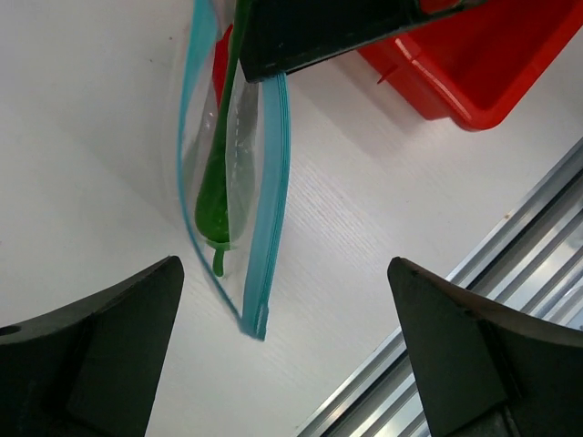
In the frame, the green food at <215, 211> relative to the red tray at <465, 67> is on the left.
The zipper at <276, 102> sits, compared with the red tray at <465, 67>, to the left in the photo.
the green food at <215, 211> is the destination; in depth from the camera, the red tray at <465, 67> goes closer
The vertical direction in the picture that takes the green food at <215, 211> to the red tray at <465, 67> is up.
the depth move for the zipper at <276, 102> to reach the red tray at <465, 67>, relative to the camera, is farther
